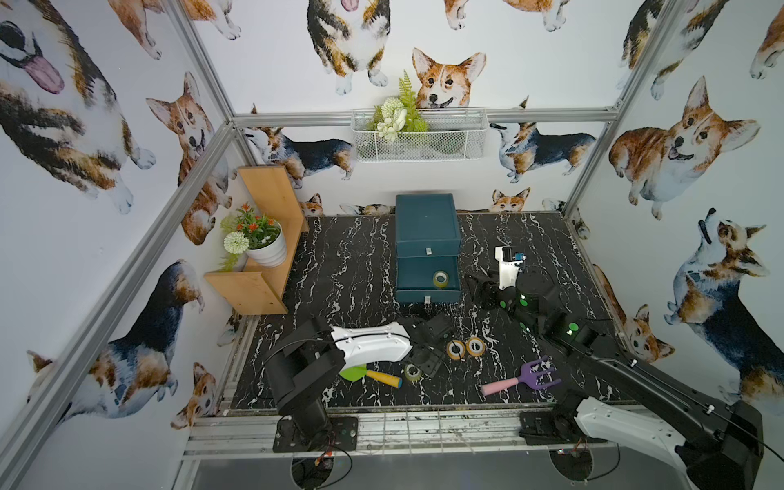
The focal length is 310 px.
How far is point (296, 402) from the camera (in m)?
0.45
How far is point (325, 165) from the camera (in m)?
1.09
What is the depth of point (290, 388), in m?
0.45
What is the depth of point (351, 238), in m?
1.18
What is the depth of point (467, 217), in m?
1.23
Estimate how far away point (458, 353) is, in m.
0.88
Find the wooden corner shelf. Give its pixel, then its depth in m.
(255, 289), 0.834 m
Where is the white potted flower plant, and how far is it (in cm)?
(246, 233), 88.6 cm
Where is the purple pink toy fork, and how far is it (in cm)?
(530, 377), 83.9 cm
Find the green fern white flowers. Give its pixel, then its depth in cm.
(395, 115), 80.7 cm
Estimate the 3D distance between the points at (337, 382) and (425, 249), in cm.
44.0
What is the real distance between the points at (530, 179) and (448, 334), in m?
0.73
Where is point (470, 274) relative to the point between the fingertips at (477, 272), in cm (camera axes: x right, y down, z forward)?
-2.4, 0.0, -3.9
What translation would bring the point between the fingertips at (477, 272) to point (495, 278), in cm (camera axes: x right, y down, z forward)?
2.0, 0.3, -9.4
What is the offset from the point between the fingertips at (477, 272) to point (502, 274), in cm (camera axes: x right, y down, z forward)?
3.3, -0.7, -10.0
